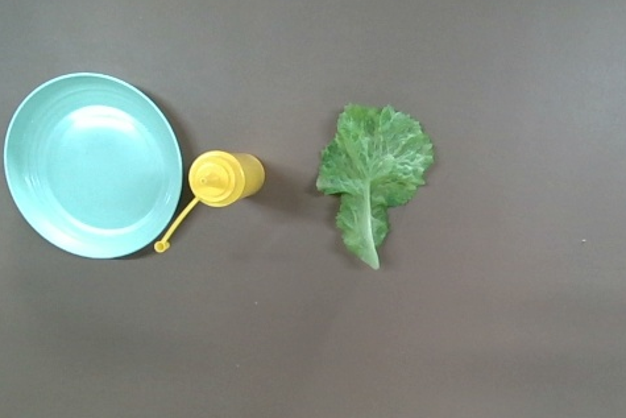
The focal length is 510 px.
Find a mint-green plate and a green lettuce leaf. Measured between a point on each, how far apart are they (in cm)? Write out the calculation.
Mint-green plate: at (94, 162), depth ≈ 57.3 cm
Green lettuce leaf: at (376, 176), depth ≈ 54.7 cm
Difference in the image plane ≈ 31.7 cm
Depth difference = 57.3 - 54.7 = 2.6 cm
Straight-line distance = √(difference in the image plane² + depth difference²) = √(31.7² + 2.6²) = 31.8 cm
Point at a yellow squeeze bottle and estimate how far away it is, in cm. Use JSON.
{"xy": [223, 178], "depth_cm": 42.5}
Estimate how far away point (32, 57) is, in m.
0.56
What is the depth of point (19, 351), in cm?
62.9
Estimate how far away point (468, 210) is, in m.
0.57
